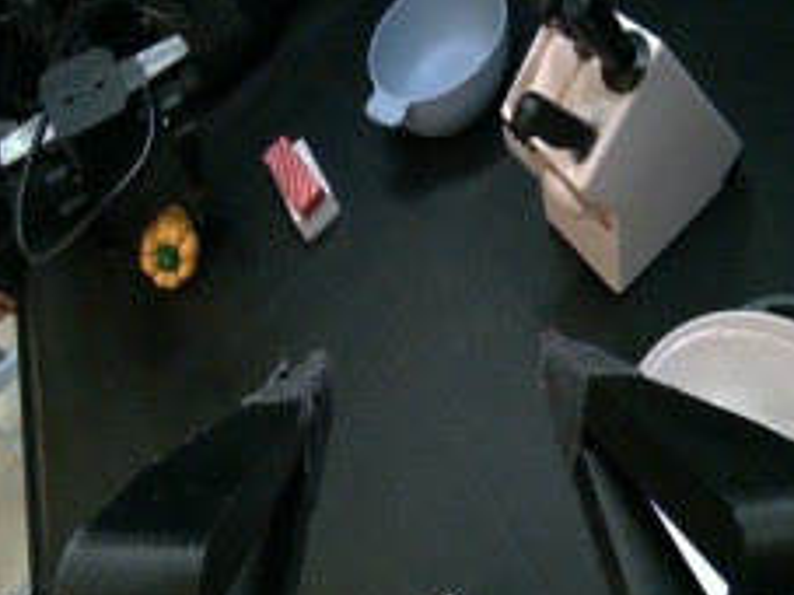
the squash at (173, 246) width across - 4.9 cm
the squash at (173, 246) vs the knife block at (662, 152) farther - the squash
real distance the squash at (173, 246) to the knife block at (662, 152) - 40.0 cm
